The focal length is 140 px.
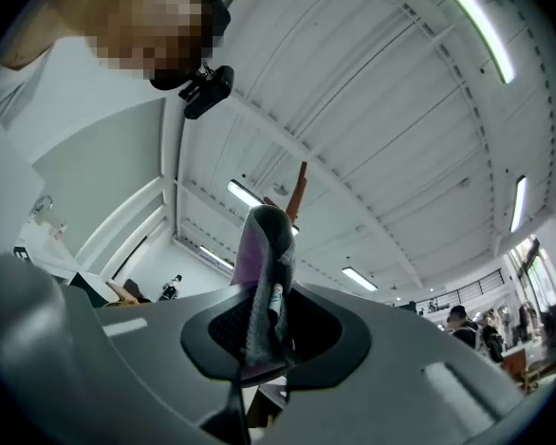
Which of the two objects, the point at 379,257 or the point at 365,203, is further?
the point at 379,257

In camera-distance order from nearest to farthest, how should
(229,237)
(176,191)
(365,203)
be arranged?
1. (365,203)
2. (176,191)
3. (229,237)

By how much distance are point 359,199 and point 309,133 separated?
3.340ft

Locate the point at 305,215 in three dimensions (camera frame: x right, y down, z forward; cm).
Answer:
(43.0, -10.0, 216.9)

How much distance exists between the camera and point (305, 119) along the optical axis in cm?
123.2

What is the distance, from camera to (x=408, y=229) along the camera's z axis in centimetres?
170.3

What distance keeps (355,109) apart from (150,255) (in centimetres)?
517.9

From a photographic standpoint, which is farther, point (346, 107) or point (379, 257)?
point (379, 257)

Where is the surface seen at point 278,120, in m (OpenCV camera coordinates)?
(0.002, -1.085, 1.321)

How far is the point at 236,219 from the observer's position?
274.4cm

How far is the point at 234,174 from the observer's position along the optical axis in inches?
80.00

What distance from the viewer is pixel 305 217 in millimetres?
2212

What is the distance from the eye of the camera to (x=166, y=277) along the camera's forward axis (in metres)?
3.456

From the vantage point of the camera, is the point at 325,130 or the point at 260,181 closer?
the point at 325,130

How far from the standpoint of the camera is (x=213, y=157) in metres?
1.929

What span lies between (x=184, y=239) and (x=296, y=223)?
380.3 cm

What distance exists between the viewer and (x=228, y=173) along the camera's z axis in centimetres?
205.9

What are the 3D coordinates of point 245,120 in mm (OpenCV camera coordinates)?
(-386, -1181, 1406)

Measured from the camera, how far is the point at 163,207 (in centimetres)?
283.5

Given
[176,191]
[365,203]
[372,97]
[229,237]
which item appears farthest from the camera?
[229,237]

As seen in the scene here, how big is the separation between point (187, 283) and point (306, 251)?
3.601 meters

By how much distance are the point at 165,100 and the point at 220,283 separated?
471.0 centimetres

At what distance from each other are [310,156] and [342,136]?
411mm
